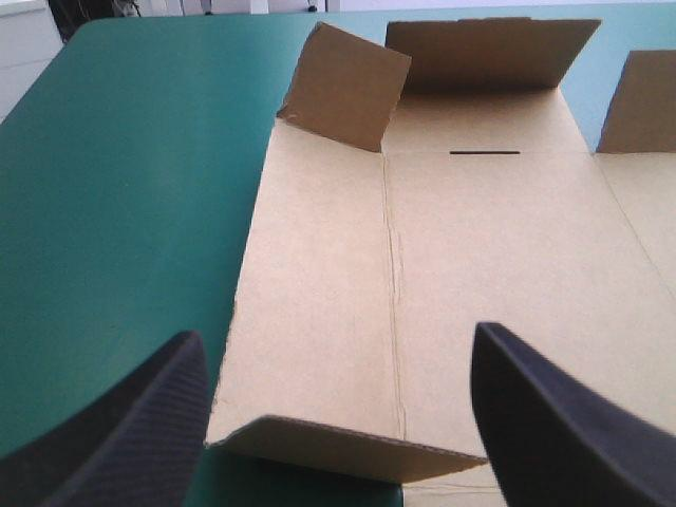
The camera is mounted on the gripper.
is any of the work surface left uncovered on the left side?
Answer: Yes, a wide strip
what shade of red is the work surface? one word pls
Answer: Teal
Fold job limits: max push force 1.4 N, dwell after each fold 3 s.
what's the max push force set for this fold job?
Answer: The max push force is 1.4 N.
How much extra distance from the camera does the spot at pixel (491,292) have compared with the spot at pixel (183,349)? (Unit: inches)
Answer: 9.2
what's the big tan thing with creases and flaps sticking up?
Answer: It's an unfolded cardboard box.
